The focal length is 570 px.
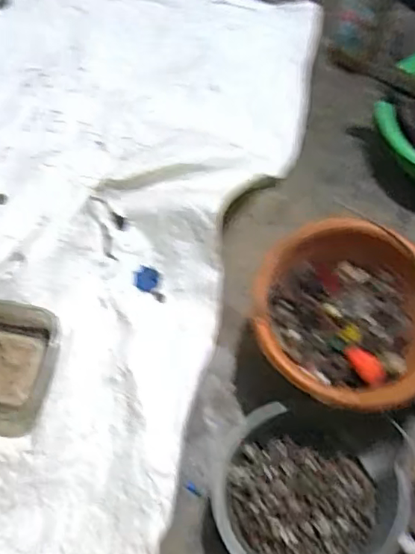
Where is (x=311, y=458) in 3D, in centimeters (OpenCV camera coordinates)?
(13.9, 24.5, 76.9)

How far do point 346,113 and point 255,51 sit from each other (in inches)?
8.54

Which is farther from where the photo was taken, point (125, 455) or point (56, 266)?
point (56, 266)

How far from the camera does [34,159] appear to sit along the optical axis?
3.428ft

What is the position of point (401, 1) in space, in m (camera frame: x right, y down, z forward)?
(0.383, -0.547, 1.193)

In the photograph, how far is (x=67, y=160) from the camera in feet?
3.392

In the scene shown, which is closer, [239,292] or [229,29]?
[239,292]

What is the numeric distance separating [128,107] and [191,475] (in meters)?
0.675

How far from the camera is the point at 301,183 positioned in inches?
40.25

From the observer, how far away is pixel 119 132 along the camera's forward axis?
1.062m

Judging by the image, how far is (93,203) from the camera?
958 millimetres

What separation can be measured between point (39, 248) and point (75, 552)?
0.463 metres

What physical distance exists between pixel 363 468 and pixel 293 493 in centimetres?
10.4

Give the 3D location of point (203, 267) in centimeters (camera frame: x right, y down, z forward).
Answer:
(-0.9, -1.4, 91.9)

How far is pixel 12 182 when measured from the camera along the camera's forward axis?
1021 mm

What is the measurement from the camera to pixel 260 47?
1.141m

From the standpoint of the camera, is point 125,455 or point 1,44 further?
point 1,44

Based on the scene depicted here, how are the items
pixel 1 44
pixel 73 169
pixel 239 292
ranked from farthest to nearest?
pixel 1 44 > pixel 73 169 > pixel 239 292

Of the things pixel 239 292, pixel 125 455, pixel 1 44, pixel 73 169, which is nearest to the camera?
pixel 125 455

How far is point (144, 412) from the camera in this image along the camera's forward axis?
33.21 inches

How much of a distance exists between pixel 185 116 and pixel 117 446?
1.986 ft

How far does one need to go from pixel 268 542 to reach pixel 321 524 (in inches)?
2.89

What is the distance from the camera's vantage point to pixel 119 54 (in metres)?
1.130
